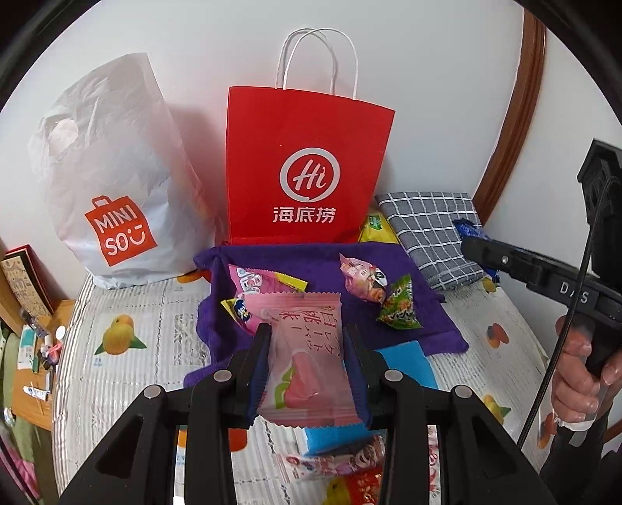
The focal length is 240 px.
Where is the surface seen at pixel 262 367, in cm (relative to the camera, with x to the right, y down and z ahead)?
(-1.8, 3.8, 8.7)

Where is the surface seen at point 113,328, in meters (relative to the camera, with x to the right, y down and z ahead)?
(-0.273, 0.082, 0.247)

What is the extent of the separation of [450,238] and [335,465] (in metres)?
0.51

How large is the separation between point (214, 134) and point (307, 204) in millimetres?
192

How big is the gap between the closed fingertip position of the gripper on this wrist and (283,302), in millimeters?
24

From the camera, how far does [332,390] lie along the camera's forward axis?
8.7 cm

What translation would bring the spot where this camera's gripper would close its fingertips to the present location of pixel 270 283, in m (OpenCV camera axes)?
(-0.041, -0.020, 0.139)

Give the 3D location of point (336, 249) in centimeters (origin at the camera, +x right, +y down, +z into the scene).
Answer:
(4.9, -3.5, 40.0)

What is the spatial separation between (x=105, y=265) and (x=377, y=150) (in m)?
0.43

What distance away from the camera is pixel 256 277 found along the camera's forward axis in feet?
0.87

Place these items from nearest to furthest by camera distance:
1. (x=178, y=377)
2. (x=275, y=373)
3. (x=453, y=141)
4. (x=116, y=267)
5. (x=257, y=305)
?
(x=275, y=373) → (x=257, y=305) → (x=178, y=377) → (x=116, y=267) → (x=453, y=141)

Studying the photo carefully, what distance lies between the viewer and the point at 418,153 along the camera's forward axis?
1.441 feet

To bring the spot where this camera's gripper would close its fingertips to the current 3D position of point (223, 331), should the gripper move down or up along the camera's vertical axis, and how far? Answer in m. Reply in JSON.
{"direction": "down", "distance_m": 0.035}

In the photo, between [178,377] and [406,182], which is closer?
[178,377]

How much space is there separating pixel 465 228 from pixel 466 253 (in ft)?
0.07

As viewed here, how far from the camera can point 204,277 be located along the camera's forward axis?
346 millimetres

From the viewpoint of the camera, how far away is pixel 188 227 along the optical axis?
294 millimetres

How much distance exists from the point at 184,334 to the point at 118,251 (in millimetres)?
148

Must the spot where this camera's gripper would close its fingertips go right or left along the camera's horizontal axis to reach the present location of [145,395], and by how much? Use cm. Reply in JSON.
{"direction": "left", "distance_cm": 5.2}

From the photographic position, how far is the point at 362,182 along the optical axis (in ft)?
1.11

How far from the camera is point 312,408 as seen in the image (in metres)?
0.08

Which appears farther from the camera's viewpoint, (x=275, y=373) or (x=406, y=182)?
(x=406, y=182)

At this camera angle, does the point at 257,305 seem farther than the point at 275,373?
Yes

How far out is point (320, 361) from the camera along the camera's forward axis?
93 mm

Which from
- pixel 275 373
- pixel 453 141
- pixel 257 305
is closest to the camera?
pixel 275 373

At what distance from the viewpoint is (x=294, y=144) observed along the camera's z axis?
270mm

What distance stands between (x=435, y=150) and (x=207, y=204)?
48.9 centimetres
